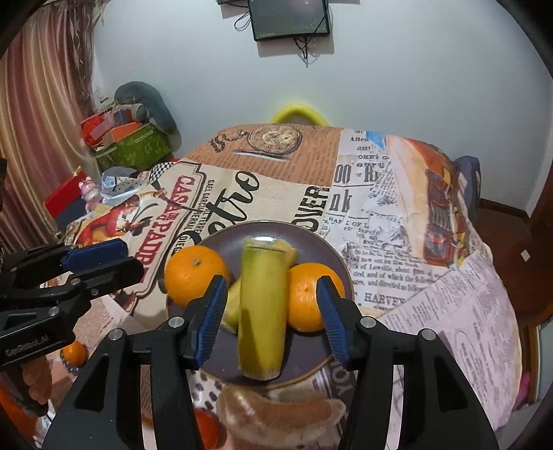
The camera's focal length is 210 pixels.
> What's the distance to the dark plate at (x=310, y=242) from the camera position (centimeters)? No need to be exact. Answer in JSON.
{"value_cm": 24}
> What's the distance to the surface at (x=153, y=239) from the camera position (centimeters)? No need to be exact. Answer in JSON.
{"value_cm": 29}
> What's the distance to the surface at (x=444, y=197) from the camera position (centimeters)? No need to be exact. Answer in JSON.
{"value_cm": 29}
> What's the distance to the surface at (x=236, y=181) from the camera position (centimeters)? No need to be exact. Answer in JSON.
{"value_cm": 40}
